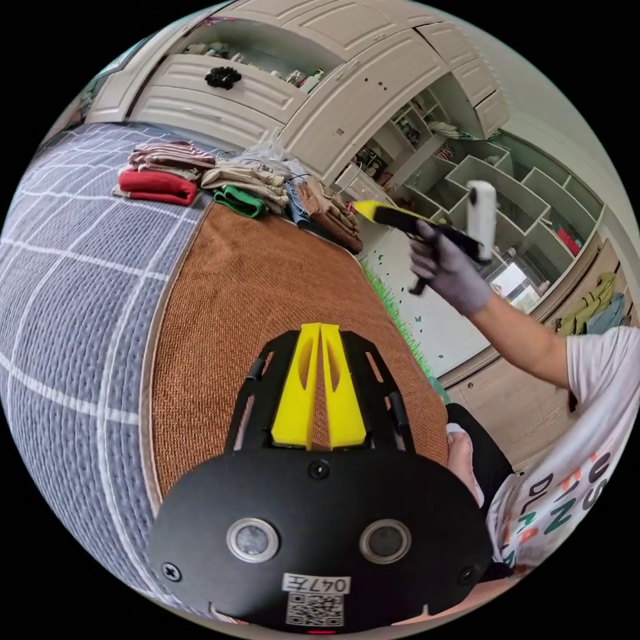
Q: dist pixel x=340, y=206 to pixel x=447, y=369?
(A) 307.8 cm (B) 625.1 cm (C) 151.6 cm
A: (C)
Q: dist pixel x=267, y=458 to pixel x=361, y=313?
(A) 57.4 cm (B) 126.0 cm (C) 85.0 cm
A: (A)
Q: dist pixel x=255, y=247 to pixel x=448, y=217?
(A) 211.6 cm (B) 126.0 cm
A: (A)
